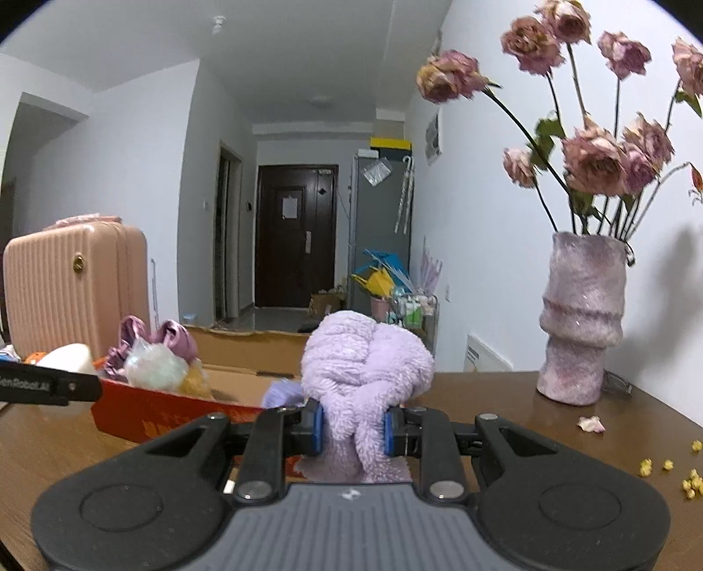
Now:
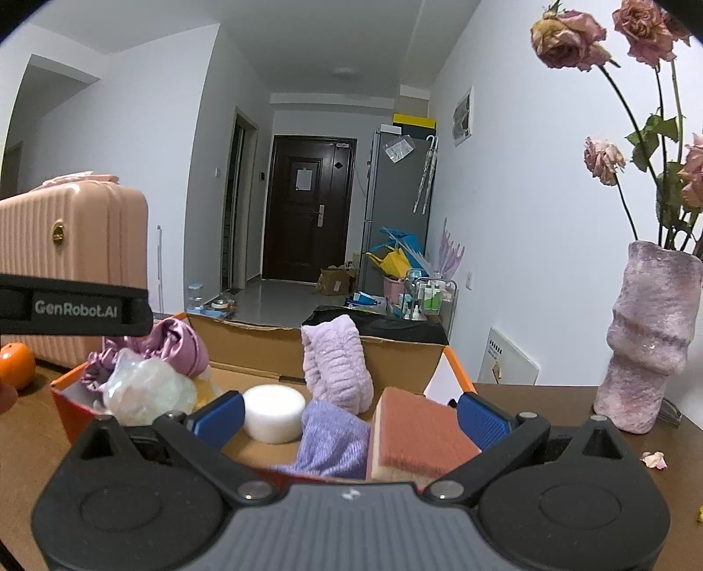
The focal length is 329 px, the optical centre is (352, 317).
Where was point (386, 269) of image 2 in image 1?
[372, 289]
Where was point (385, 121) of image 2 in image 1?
[362, 145]
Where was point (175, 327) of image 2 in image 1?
[172, 326]
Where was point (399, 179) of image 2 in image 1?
[379, 201]
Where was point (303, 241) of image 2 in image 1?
[293, 268]
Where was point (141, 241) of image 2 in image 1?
[143, 270]
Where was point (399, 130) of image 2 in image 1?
[376, 153]
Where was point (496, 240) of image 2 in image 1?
[468, 252]
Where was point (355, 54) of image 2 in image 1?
[331, 82]
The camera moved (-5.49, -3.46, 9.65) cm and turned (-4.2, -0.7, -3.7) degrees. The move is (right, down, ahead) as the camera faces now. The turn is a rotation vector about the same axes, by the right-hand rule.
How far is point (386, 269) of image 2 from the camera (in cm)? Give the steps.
Same point in image 1: (372, 289)
Lens distortion: small
Corrected for the turn = (372, 289) rotated by (4.2, 0.7, 3.7) degrees = (379, 266)
Parallax in x = 379 - 386 = -7 px, too small to triangulate
Depth ~ 254.0 cm
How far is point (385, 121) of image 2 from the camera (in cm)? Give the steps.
Same point in image 1: (362, 145)
Lens distortion: too large to triangulate
Depth ~ 402.2 cm
